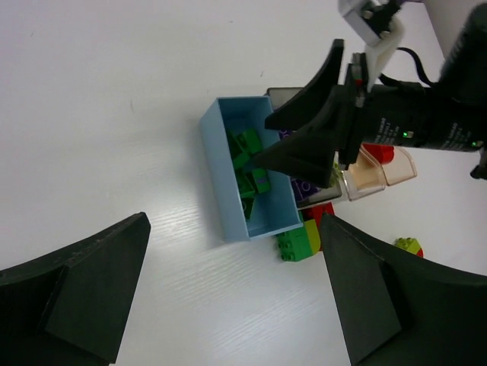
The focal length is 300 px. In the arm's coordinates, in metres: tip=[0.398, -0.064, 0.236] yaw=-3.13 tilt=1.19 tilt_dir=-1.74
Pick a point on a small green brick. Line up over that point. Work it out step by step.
Small green brick: pixel (249, 140)
Spot straight below the gripper: (159, 247)
Offset right in the image ≈ 0.099 m
Offset up in the image ≈ 0.136 m
Image right, in the arm's axes = (cos(yaw), sin(yaw)) = (cos(-3.13), sin(-3.13)) = (-1.000, -0.012)
Image up, in the arm's axes = (-sin(yaw), cos(yaw)) = (0.012, -1.000)
Move = offset right * image right + offset up * image up = 0.099 * (-1.000, -0.012) + 0.136 * (0.012, -1.000) = (-0.097, -0.137) m
New position = tip + move = (0.398, -0.064) + (-0.097, -0.137) = (0.301, -0.201) m
Distance to move = sqrt((-0.097)^2 + (-0.137)^2) = 0.168 m
Already lined up (within 0.02 m)? 0.168 >= 0.02, so no
